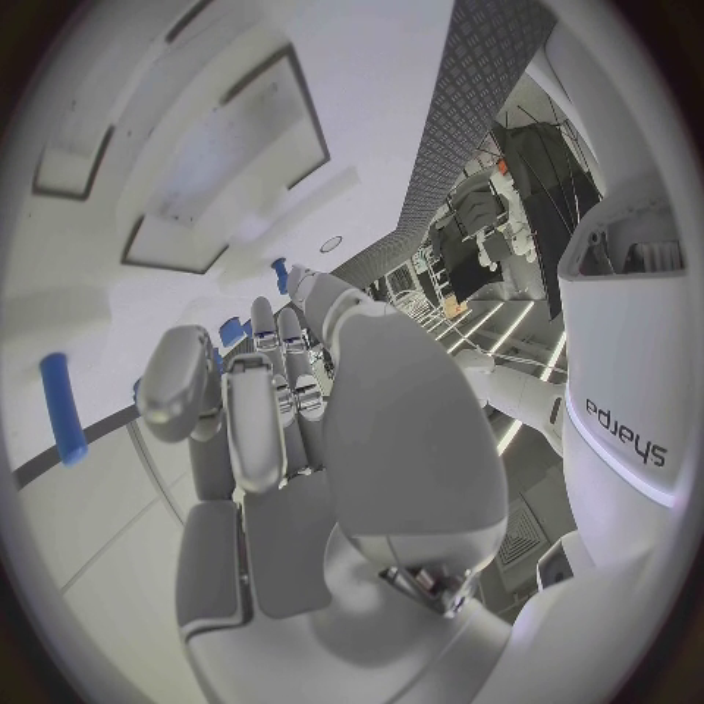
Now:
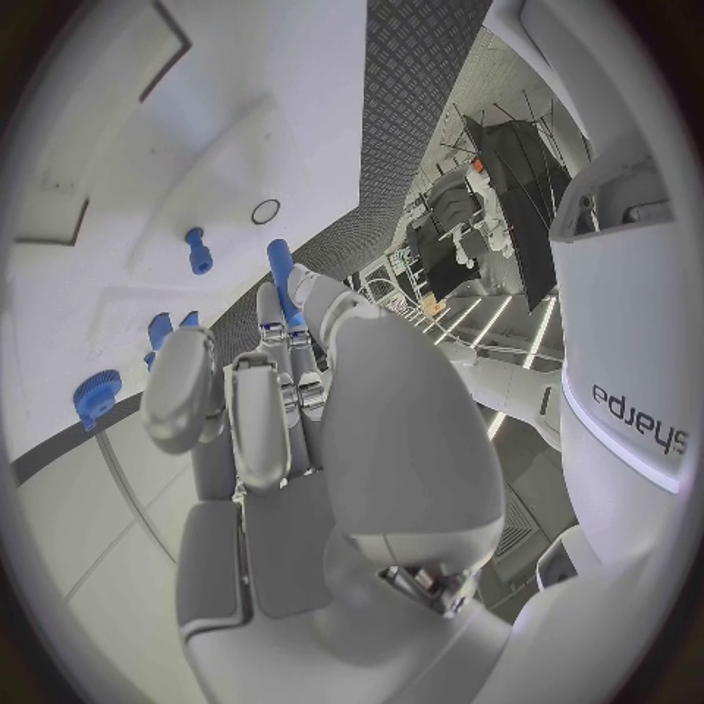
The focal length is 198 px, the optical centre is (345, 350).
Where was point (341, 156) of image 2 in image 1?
[392, 201]
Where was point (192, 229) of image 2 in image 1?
[278, 259]
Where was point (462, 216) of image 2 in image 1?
[486, 219]
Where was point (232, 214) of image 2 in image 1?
[308, 247]
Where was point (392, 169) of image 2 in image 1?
[428, 201]
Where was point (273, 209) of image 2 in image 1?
[336, 242]
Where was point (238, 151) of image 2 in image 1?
[325, 207]
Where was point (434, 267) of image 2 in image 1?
[457, 268]
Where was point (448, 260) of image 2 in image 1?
[470, 261]
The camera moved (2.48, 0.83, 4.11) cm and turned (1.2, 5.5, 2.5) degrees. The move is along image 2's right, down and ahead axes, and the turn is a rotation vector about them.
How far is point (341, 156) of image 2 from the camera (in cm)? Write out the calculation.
Match in image 1: (392, 201)
Lens distortion: too large to triangulate
Estimated depth ≈ 11.4 cm
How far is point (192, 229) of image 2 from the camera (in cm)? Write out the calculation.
Match in image 1: (278, 259)
Lens distortion: too large to triangulate
Estimated depth ≈ 8.5 cm
